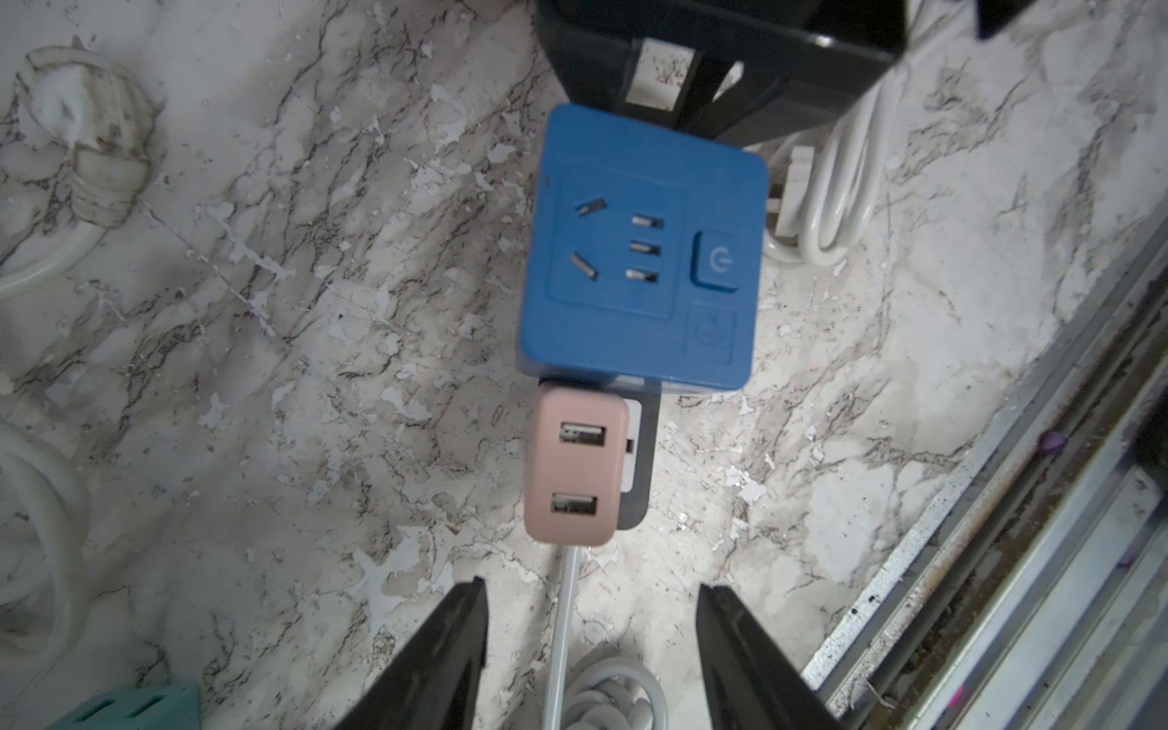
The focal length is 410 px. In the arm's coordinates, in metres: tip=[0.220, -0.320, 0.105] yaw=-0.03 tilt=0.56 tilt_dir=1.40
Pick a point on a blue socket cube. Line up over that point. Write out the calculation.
Blue socket cube: pixel (637, 253)
Where the gripper would land: (571, 506)
Offset right in the picture ≈ 0.011 m
Offset up in the picture ≈ 0.076 m
Picture right, in the arm's axes = (cos(yaw), sin(yaw)) = (cos(-0.03), sin(-0.03)) = (1.000, -0.030)
Picture up, in the arm's axes = (-sin(yaw), cos(yaw)) = (0.030, 1.000)
Move = offset right × picture right + offset up × picture up = 0.011 × (1.000, -0.030) + 0.076 × (0.030, 1.000) = (0.013, 0.076) m
New position = tip + move = (0.220, -0.320) + (0.013, 0.076) = (0.233, -0.244) m
Length of the move = √(0.013² + 0.076²) = 0.077 m
Lined up to begin with (within 0.02 m)? 0.077 ≥ 0.02, so no
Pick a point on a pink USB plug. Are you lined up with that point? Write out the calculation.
Pink USB plug: pixel (575, 468)
Where the gripper would land: (571, 506)
Offset right in the picture ≈ -0.003 m
Offset up in the picture ≈ 0.028 m
Picture right, in the arm's axes = (cos(yaw), sin(yaw)) = (cos(-0.03), sin(-0.03)) = (1.000, -0.030)
Picture up, in the arm's axes = (-sin(yaw), cos(yaw)) = (0.030, 1.000)
Move = offset right × picture right + offset up × picture up = -0.003 × (1.000, -0.030) + 0.028 × (0.030, 1.000) = (-0.002, 0.028) m
New position = tip + move = (0.220, -0.320) + (-0.002, 0.028) = (0.218, -0.292) m
Length of the move = √((-0.002)² + 0.028²) = 0.028 m
Lined up (within 0.02 m)? 0.028 ≥ 0.02, so no
